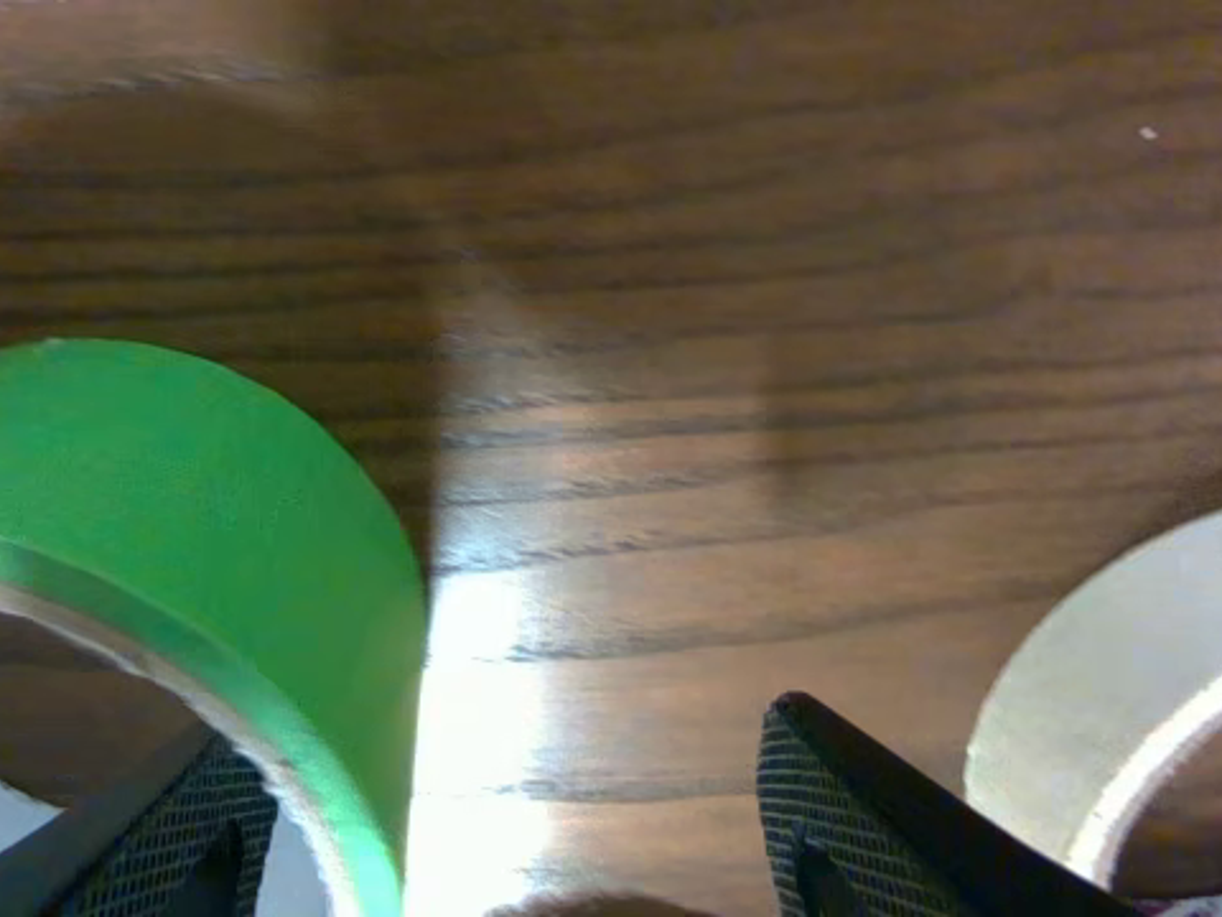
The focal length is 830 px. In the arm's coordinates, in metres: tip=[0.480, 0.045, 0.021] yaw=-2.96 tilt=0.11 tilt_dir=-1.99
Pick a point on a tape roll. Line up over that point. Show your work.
Tape roll: pixel (1197, 625)
Going straight down, the gripper lands at: (501, 614)
Error right in the image ≈ 0.093 m
Error up in the image ≈ 0.005 m
Image right, in the arm's axes = (cos(yaw), sin(yaw)) = (cos(-2.96), sin(-2.96)) = (-0.984, -0.181)
Image up, in the arm's axes = (-sin(yaw), cos(yaw)) = (0.181, -0.984)
Move = error right * image right + error up * image up = 0.093 * (-0.984, -0.181) + 0.005 * (0.181, -0.984) = (-0.091, -0.022) m
Goal = tip + move = (0.480, 0.045) + (-0.091, -0.022) = (0.389, 0.023) m
Length of the move = sqrt((-0.091)^2 + (-0.022)^2) = 0.094 m
Lined up before moving (within 0.02 m)? 0.094 >= 0.02, so no
